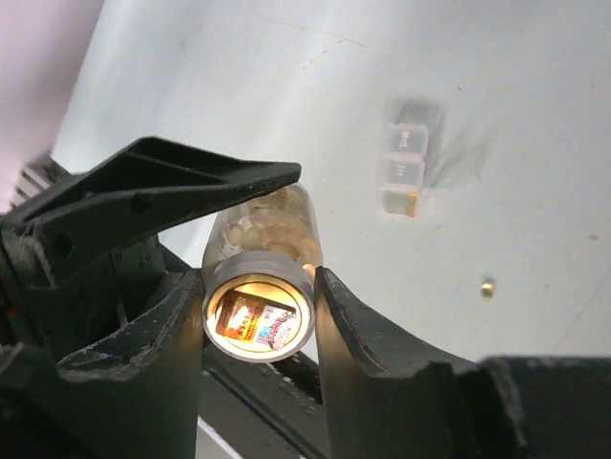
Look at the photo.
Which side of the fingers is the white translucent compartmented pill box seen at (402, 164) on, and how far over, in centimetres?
13.4 right

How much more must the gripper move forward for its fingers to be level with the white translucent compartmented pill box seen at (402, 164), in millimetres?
219

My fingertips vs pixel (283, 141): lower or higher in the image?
lower

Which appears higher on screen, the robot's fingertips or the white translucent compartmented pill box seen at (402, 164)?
the white translucent compartmented pill box seen at (402, 164)

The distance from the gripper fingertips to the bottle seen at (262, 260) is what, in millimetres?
11

